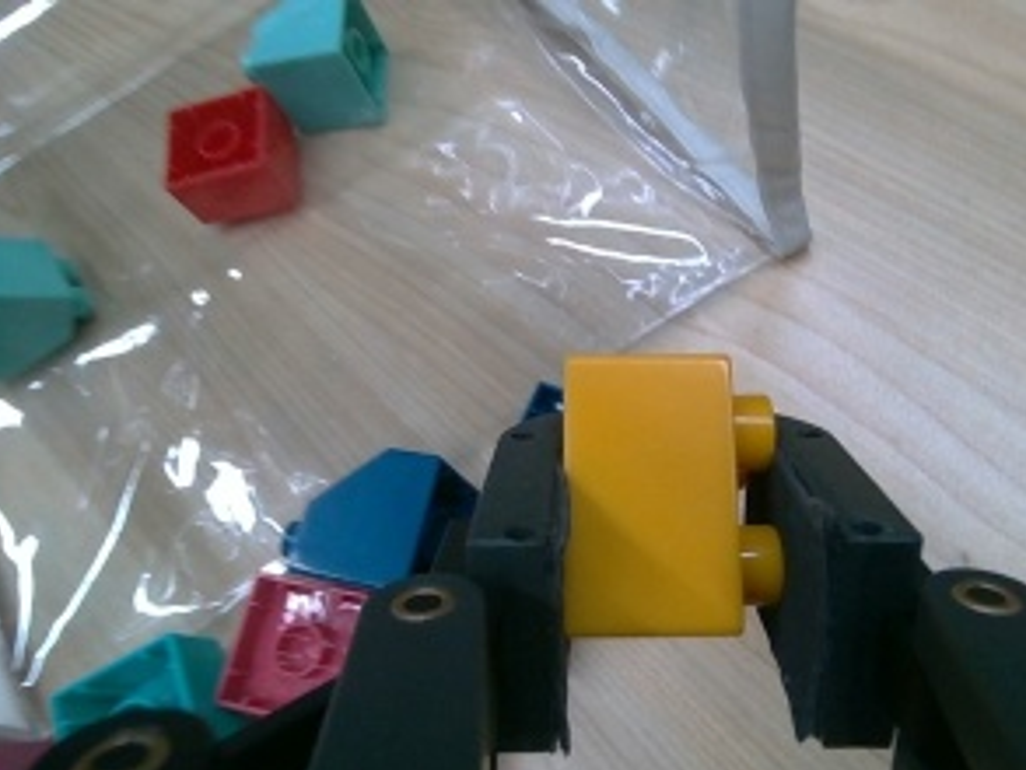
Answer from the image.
Planning a pinch grasp on the red block seen at [229, 134]: how wide is it?
Options: 3.6 cm | 7.2 cm
Answer: 3.6 cm
From the camera, how far is the red block seen at [229, 134]?
Options: 11.3 cm | 22.8 cm
Answer: 22.8 cm
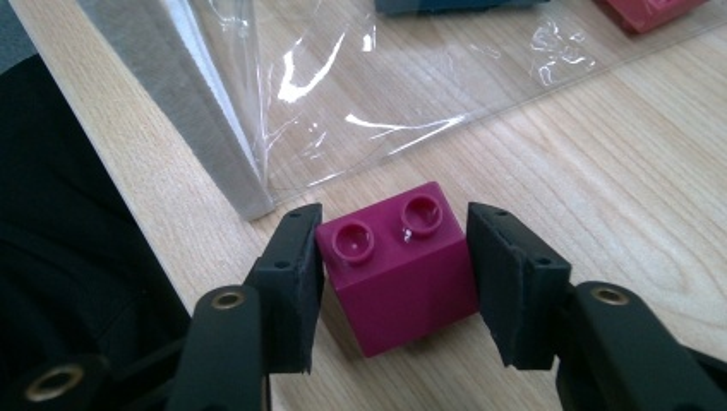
Planning a pinch grasp on the magenta brick seen at [391, 245]: how wide is it?
Options: 1.5 cm | 2.9 cm | 5.8 cm
Answer: 2.9 cm
From the camera, how far is the magenta brick seen at [391, 245]?
Options: 8.0 cm | 1.4 cm | 4.4 cm | 2.5 cm
Answer: 8.0 cm
